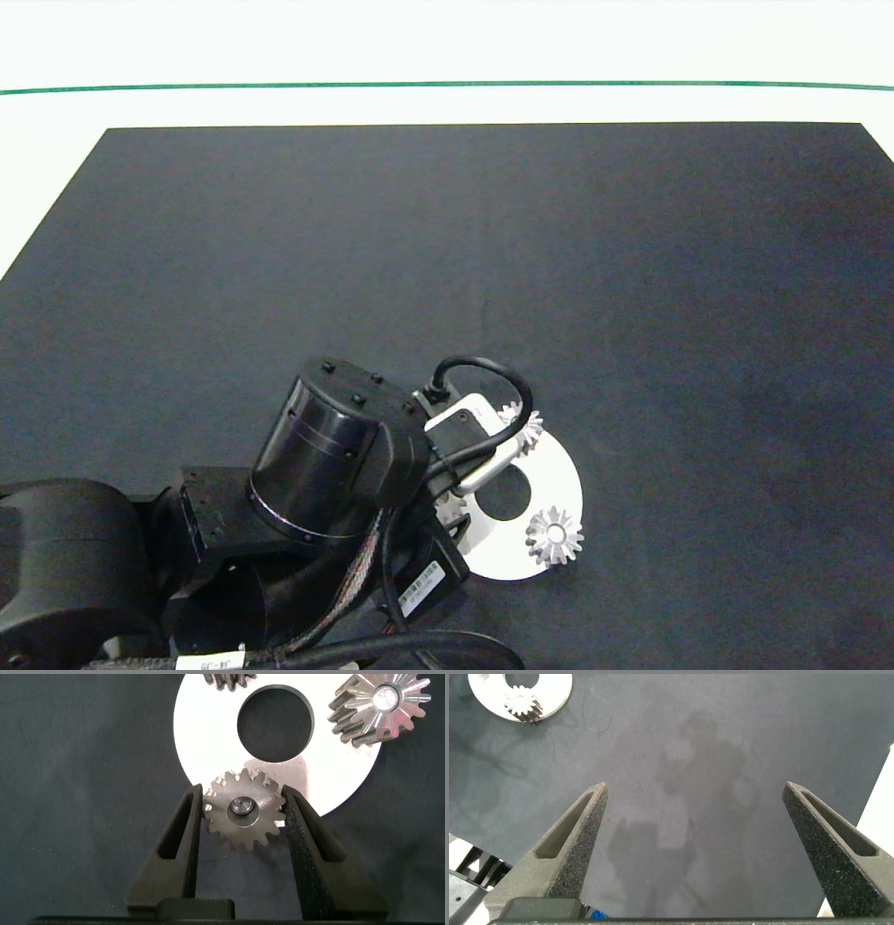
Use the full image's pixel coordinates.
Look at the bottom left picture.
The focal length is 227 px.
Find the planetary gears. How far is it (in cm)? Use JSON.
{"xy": [244, 810], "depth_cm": 11.4}
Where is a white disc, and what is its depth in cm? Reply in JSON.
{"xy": [208, 737], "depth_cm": 15.6}
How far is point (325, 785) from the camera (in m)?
0.155
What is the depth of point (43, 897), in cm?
18.4
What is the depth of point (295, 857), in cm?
9.9
